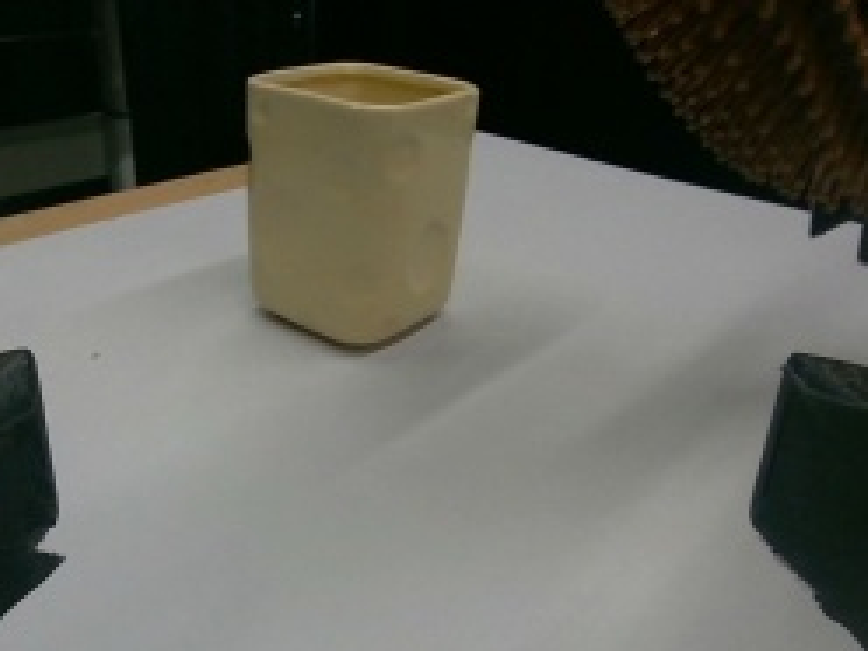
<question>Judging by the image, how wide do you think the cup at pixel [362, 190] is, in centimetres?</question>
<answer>9.7 centimetres</answer>
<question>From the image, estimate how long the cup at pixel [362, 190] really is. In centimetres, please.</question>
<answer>14.0 centimetres</answer>
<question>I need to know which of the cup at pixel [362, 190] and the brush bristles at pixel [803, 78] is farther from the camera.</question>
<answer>the cup</answer>
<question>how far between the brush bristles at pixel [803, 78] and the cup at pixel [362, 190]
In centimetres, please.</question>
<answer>16.1 centimetres</answer>
